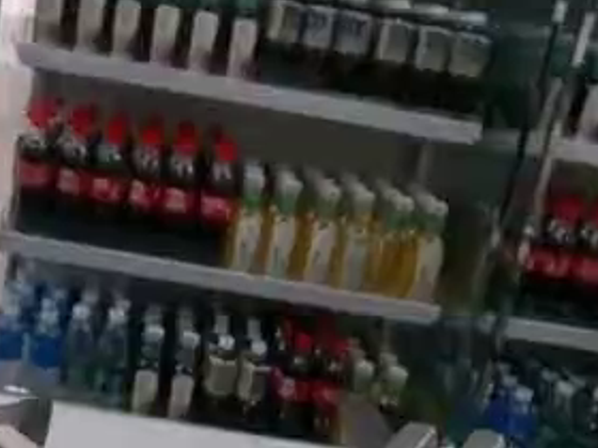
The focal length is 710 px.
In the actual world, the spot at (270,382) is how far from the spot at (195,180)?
About 0.44 metres
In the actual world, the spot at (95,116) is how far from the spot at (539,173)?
About 0.84 metres
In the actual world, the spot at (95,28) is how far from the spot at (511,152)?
About 0.78 metres
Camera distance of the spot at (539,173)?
About 1.30 metres
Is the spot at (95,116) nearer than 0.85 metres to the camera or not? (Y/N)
N
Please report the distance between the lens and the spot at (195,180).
About 1.35 metres
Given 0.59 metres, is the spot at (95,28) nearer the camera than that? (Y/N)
N
